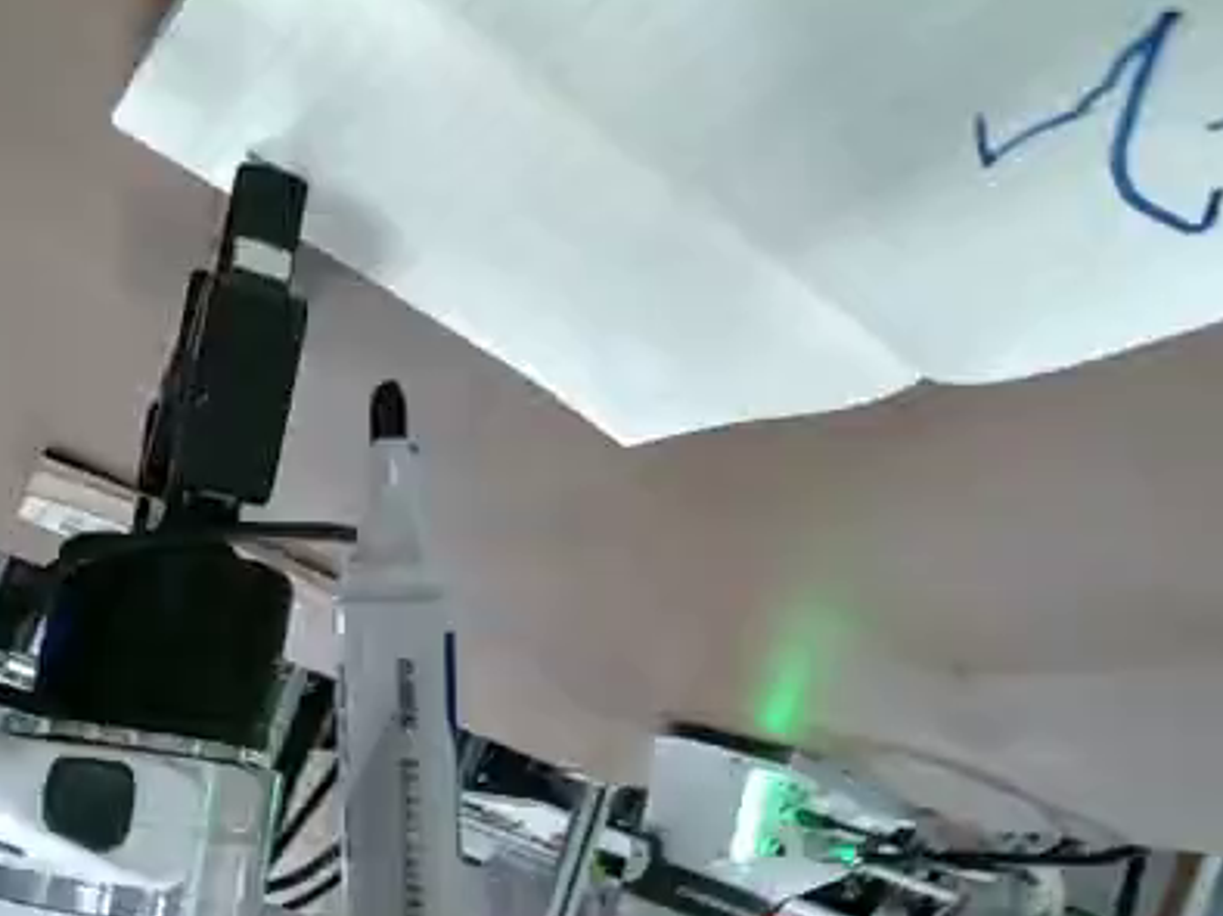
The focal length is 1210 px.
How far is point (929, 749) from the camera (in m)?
0.793
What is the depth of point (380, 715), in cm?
13.3
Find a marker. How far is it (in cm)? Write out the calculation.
Location: (401, 780)
Opposite edges: (348, 882), (457, 879)
Size in pixels = sqrt((457 - 348)**2 + (882 - 879)**2) = 109 px
True size ~ 1.2 cm
Depth = focal length * true size / size in pixels = 1210 * 1.2 / 109 = 13.3 cm
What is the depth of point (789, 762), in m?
0.950
